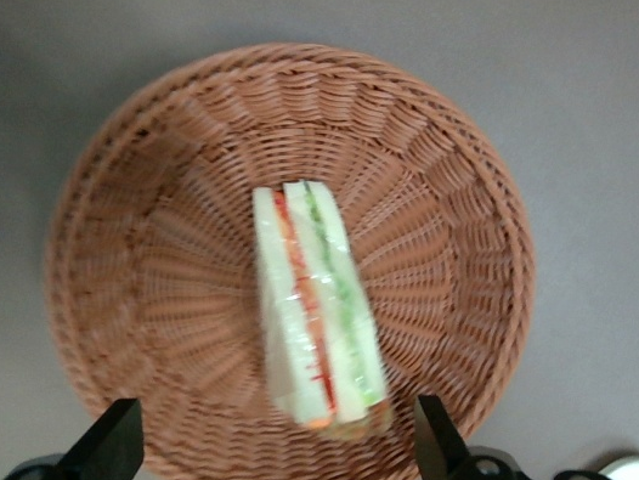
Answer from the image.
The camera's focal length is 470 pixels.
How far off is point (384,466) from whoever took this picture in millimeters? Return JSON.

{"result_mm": 317}

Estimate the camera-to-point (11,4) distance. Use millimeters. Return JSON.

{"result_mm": 296}

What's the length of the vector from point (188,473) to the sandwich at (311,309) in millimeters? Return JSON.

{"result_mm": 157}

